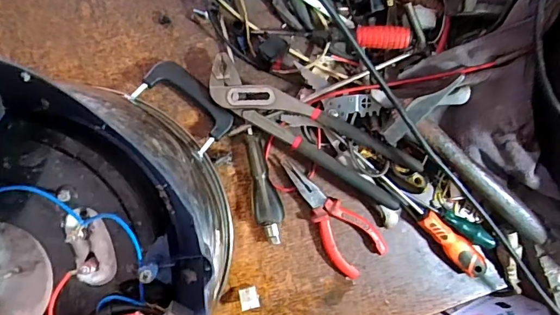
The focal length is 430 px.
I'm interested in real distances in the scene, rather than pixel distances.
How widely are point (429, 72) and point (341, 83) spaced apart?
0.09 meters

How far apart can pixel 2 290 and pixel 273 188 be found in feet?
0.83

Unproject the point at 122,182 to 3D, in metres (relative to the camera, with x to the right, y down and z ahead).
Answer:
(-0.109, 0.017, 0.301)

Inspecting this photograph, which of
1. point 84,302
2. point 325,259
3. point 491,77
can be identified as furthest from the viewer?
point 325,259

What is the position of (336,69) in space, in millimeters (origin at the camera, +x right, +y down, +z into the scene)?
(63, -98, 486)

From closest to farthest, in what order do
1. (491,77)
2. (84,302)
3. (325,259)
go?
(84,302)
(491,77)
(325,259)

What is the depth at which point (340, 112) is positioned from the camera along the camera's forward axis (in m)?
0.46

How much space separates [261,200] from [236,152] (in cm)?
5.9

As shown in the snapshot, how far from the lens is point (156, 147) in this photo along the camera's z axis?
35.0 cm

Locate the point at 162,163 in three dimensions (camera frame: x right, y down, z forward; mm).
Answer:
(-93, 5, 345)

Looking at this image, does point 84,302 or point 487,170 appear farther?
point 487,170

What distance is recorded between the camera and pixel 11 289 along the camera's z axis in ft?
1.00

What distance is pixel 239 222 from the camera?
47.3 cm

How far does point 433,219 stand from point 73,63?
422 mm

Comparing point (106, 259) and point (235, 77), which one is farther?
point (235, 77)

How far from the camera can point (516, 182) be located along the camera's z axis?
1.542ft

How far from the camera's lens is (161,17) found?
0.47 m

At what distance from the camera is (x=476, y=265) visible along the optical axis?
0.48 metres

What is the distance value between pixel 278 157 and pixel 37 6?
300mm

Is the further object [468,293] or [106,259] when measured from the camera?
[468,293]

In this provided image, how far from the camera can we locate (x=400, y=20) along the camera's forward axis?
1.609 ft

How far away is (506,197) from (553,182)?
46mm

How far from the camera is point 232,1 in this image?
472mm
